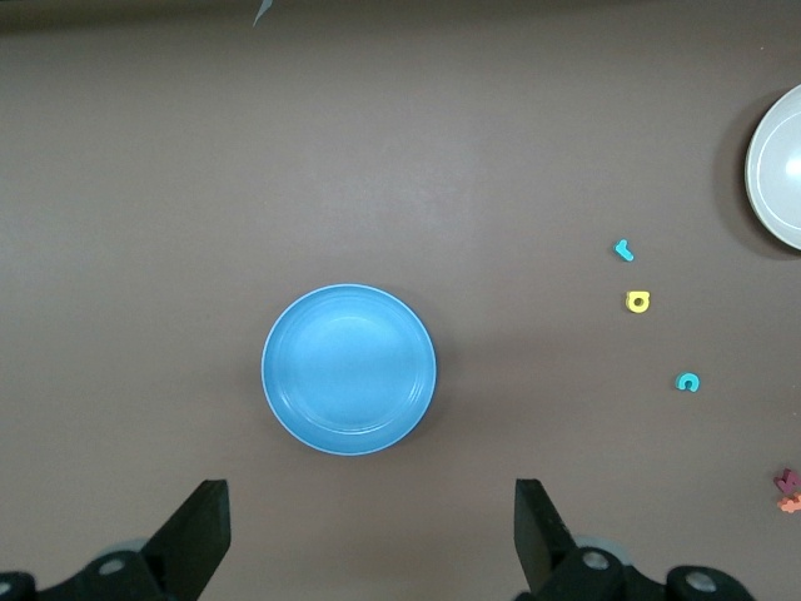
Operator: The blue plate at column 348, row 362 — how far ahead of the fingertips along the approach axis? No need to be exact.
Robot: Estimated 40 cm.
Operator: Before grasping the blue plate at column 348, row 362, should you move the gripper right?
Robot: No.
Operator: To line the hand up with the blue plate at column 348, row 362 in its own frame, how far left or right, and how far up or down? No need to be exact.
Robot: Shift 6 cm left and 4 cm down.
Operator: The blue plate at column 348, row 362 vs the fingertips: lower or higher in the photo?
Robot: In the photo, the blue plate at column 348, row 362 appears higher than the fingertips.
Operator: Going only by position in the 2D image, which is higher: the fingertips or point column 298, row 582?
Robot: The fingertips are higher in the 2D image.
